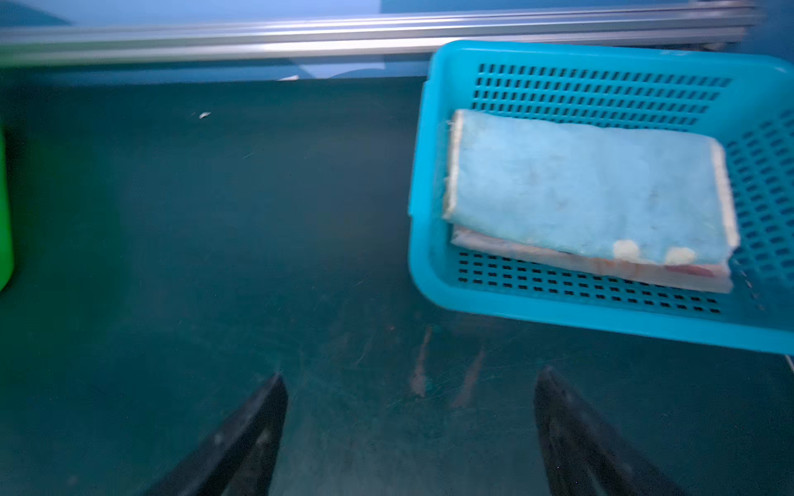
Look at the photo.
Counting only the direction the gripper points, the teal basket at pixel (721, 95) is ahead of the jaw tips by 243 millimeters.
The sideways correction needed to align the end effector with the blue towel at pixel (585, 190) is 189 millimeters to the right.
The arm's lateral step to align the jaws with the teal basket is 328 millimeters to the right.
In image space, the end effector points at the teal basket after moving up.
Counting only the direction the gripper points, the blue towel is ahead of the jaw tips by 203 millimeters.
